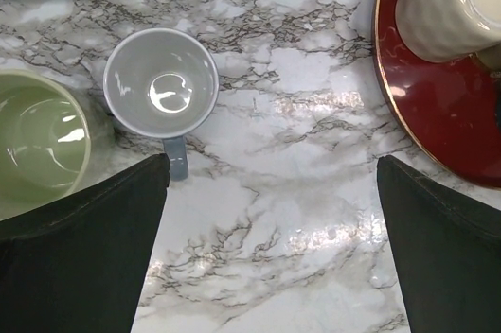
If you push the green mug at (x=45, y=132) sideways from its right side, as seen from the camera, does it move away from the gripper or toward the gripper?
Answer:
away from the gripper
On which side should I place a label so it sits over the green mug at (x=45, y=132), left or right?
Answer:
left
